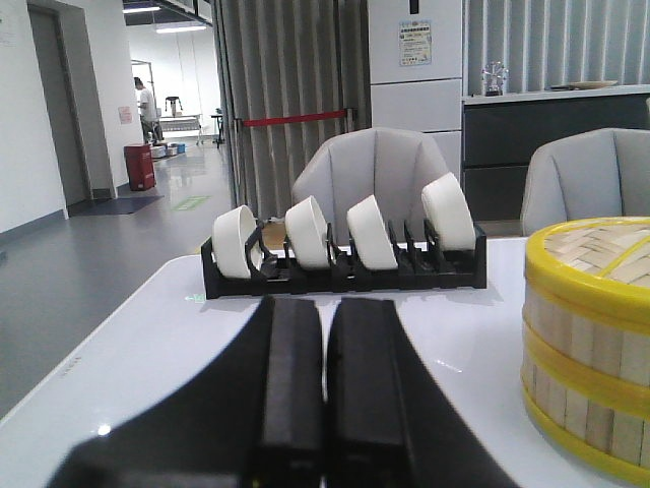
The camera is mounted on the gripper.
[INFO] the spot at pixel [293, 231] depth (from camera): 73 centimetres.
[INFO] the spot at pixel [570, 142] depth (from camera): 109 centimetres.
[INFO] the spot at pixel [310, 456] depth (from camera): 8 centimetres.
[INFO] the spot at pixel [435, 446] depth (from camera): 8 centimetres.
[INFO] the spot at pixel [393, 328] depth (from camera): 11 centimetres.
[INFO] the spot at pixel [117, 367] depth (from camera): 56 centimetres.
